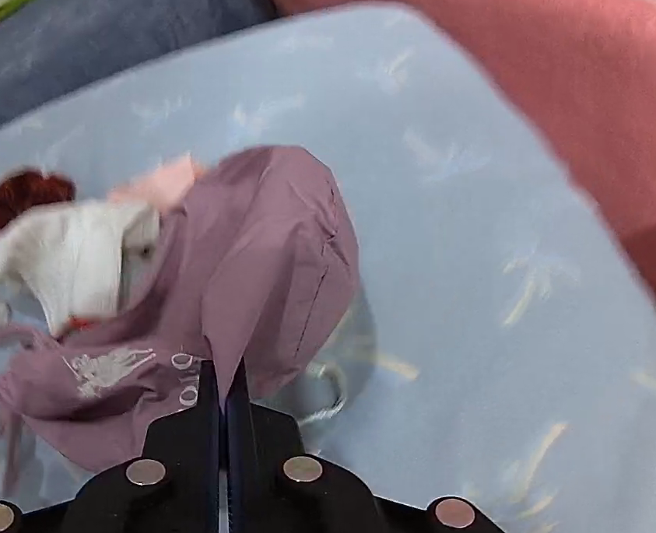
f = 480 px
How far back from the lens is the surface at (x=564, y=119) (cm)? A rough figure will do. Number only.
36

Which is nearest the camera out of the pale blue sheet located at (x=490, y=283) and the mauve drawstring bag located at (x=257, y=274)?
mauve drawstring bag

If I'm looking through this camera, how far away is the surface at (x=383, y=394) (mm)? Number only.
185

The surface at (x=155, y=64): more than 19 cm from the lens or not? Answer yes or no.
Yes

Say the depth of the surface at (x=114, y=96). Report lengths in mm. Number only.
356

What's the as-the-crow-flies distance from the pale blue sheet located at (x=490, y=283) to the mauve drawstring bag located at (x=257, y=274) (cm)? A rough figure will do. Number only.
12

